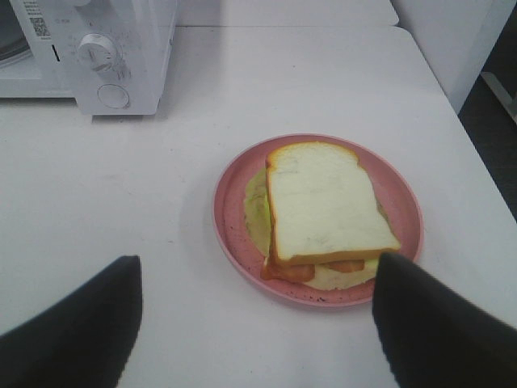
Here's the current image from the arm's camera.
fingertips to the sandwich seen at (322, 205), forward component along the approach axis only? [cm] Round it.
Around 24 centimeters
Project the fingertip-to-round pink plate seen at (395, 194) vector onto the approach axis: how long is it? [cm] Round it.
Around 30 centimeters
How much do the fingers need to go left or right to get in line with the sandwich seen at (322, 205)? [cm] Round it.
7 centimeters right
